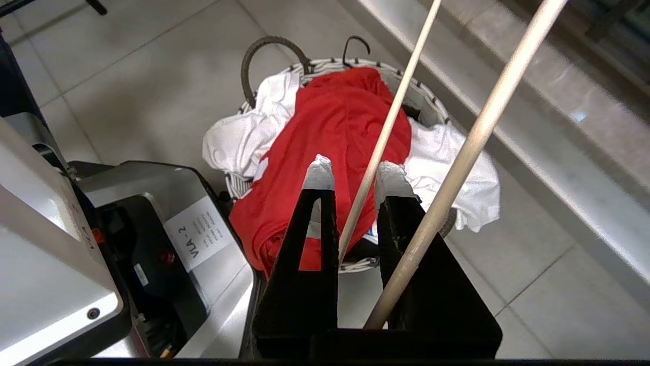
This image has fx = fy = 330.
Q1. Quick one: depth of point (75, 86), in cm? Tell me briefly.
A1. The camera sees point (75, 86) at a depth of 103.0cm.

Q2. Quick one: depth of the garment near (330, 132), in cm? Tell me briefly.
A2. The camera sees the garment near (330, 132) at a depth of 49.2cm.

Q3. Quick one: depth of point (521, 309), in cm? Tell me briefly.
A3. The camera sees point (521, 309) at a depth of 80.4cm.

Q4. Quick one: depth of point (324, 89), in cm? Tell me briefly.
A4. The camera sees point (324, 89) at a depth of 50.6cm.

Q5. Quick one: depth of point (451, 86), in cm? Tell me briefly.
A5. The camera sees point (451, 86) at a depth of 87.6cm.

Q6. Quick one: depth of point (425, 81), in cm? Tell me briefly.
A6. The camera sees point (425, 81) at a depth of 92.9cm.

